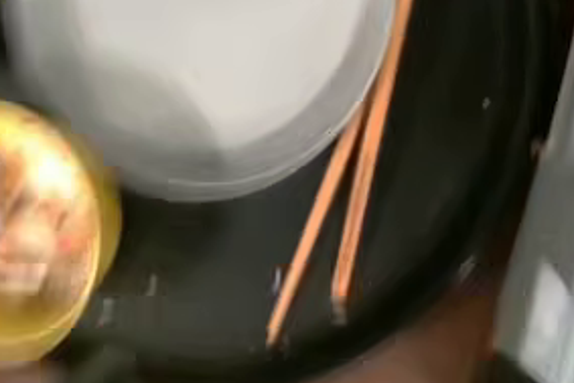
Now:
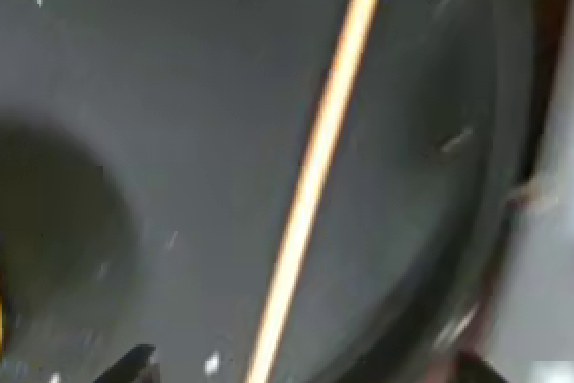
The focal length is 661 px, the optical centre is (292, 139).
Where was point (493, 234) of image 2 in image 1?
[513, 182]
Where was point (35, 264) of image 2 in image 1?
[143, 192]
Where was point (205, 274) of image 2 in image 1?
[276, 207]
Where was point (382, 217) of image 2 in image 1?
[422, 167]
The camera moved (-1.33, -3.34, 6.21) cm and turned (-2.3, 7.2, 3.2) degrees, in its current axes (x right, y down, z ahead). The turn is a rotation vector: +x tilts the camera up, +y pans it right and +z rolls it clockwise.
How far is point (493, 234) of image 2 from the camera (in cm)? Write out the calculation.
Match in image 1: (513, 182)
Lens distortion: small
Without the rotation = (513, 182) rotated by (2.3, -7.2, -3.2) degrees = (425, 145)
Disparity in y = 145 − 234 = -89 px
Pixels from centre = 145 − 139 = 6 px
Depth = (focal length × move down − pixels from centre × move ahead) / disparity = (661 × (-3.34) − 6 × 6.21) / (-89) = (-2207.74 − 37.26) / (-89) = -2245 / (-89) = 25.2 cm
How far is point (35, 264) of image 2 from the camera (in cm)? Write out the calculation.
Match in image 1: (143, 192)
Lens distortion: small
Without the rotation = (143, 192) rotated by (2.3, -7.2, -3.2) degrees = (56, 178)
Disparity in y = 178 − 264 = -86 px
Pixels from centre = 178 − 139 = 39 px
Depth = (focal length × move down − pixels from centre × move ahead) / disparity = (661 × (-3.34) − 39 × 6.21) / (-86) = (-2207.74 − 242.19) / (-86) = -2449.93 / (-86) = 28.5 cm
